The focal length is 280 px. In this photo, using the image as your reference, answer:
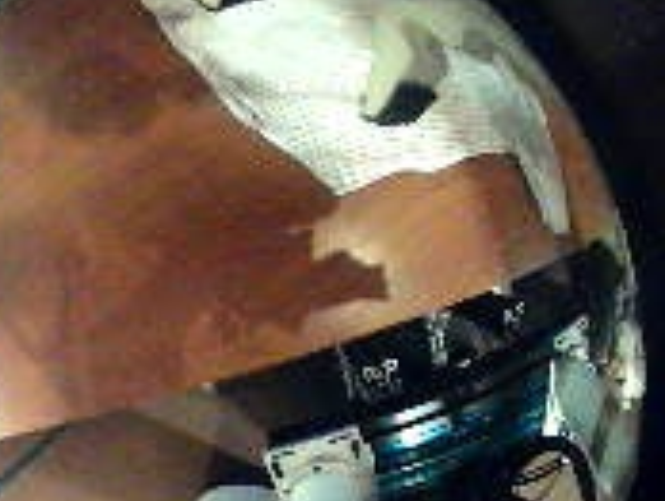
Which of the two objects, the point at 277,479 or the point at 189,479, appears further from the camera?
the point at 189,479

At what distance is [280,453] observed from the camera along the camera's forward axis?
1.051 ft

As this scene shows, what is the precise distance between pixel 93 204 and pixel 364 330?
29.0 centimetres

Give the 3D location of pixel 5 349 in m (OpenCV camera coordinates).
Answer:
(-0.408, 0.096, 0.190)

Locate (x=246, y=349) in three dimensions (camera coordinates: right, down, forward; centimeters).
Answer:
(-7.6, 9.2, 26.2)

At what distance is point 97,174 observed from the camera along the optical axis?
0.762ft

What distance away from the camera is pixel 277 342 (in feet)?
0.881

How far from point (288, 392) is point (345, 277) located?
838 mm

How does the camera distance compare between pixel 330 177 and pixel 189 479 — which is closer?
pixel 330 177

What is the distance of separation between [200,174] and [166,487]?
4.720 feet

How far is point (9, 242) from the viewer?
7.95 inches

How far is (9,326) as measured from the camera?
19.5cm

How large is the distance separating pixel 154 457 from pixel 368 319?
125.0cm

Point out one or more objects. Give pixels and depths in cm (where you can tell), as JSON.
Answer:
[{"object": "garment", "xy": [384, 74]}, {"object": "brown wooden table", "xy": [97, 193], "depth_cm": 23.2}]

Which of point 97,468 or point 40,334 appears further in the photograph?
point 97,468

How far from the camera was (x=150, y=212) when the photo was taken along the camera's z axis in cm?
24.4

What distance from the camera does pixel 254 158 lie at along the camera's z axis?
265 millimetres

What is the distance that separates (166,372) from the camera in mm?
244
